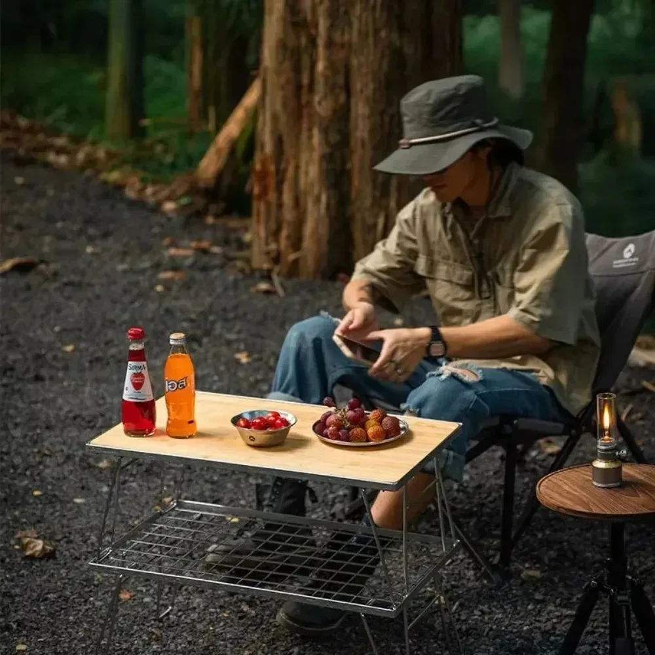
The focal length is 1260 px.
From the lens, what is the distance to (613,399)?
10.3 ft

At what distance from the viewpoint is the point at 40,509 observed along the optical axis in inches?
182

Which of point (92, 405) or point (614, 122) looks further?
point (614, 122)

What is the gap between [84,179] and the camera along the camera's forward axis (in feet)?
32.9

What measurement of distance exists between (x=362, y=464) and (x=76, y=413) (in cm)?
267

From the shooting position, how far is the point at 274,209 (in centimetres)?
741

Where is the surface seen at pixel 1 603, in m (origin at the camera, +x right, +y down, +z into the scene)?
(-1.02, 0.86, 3.96)

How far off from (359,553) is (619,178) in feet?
16.4

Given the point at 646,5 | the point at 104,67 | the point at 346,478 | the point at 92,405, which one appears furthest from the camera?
the point at 104,67

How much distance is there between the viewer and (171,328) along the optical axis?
6832 mm

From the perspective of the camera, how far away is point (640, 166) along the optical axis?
26.6 feet

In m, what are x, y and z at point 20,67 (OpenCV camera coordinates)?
(-3.00, -2.54, 12.34)

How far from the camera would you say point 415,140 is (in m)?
4.14

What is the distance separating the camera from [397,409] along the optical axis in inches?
165

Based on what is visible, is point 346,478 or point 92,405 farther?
point 92,405

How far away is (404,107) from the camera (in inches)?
165

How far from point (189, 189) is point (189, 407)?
19.3 ft

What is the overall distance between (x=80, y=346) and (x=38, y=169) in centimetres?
408

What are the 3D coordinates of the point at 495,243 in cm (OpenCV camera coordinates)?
(56, -28, 422)

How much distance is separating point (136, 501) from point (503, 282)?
5.26 feet

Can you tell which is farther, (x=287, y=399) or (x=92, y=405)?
(x=92, y=405)

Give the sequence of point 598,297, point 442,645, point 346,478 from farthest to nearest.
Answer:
point 598,297
point 442,645
point 346,478

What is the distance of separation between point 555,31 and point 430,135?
4378 millimetres
